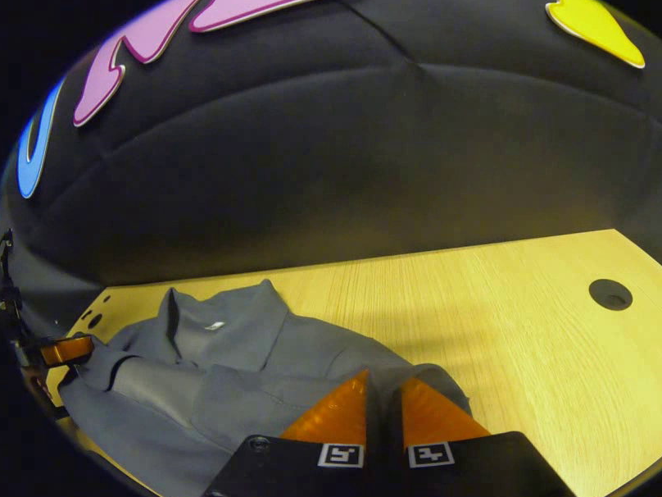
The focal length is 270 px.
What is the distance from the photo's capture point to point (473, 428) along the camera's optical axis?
0.064m

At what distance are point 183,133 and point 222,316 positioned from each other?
0.220 meters

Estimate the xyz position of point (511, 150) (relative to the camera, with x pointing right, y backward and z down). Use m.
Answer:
(0.160, -0.184, -0.107)

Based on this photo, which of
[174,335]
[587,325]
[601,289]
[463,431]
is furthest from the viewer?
[174,335]

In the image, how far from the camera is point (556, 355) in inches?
4.99

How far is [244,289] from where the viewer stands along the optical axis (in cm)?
28.6

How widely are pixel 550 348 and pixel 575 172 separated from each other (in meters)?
0.213

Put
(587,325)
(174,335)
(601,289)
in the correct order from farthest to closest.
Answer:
(174,335) → (601,289) → (587,325)

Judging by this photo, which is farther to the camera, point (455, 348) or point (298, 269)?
point (298, 269)

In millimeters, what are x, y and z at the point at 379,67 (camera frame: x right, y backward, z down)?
(28, -152, -156)

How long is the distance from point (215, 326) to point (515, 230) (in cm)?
36.6

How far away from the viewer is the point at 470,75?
0.466ft

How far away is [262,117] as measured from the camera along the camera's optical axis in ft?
0.626

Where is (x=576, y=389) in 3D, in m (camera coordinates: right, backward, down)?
(0.164, -0.094, 0.111)

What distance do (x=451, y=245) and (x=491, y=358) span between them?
16.6cm

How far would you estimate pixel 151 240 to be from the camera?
0.314 meters

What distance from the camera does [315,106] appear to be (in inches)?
7.16

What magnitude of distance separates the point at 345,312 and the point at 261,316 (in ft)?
0.271

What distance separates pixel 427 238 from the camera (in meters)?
0.279

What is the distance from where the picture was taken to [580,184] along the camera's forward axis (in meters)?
0.188

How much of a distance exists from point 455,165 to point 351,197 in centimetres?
10.3

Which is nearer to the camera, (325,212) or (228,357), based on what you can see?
(228,357)
